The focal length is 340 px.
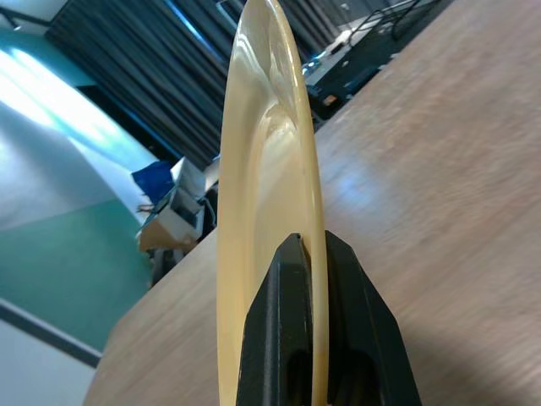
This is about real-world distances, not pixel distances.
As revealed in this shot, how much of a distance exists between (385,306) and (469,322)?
13.1cm

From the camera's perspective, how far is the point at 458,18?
443 millimetres

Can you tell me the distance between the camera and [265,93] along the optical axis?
17.0cm

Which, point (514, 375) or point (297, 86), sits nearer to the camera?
point (297, 86)

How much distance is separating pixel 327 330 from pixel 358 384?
0.011 metres

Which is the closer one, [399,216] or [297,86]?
[297,86]

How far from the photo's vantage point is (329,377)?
0.065m

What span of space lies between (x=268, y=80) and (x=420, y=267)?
5.86 inches

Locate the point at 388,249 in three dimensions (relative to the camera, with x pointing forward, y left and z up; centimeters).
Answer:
(24.6, -8.4, -3.8)

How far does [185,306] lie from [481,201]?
1.353ft

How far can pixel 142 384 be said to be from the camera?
41.4cm

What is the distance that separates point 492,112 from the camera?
0.263 metres

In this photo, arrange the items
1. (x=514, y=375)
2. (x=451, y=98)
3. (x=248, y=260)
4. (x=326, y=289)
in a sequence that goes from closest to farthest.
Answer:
(x=326, y=289), (x=514, y=375), (x=248, y=260), (x=451, y=98)

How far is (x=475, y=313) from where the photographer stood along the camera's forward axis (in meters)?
0.172

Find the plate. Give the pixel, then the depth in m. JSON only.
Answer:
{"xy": [266, 194], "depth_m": 0.177}

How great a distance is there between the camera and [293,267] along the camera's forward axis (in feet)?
0.268

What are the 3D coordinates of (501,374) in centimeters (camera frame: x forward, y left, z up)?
(14.7, -9.9, -7.7)

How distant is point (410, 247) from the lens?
23.3 centimetres
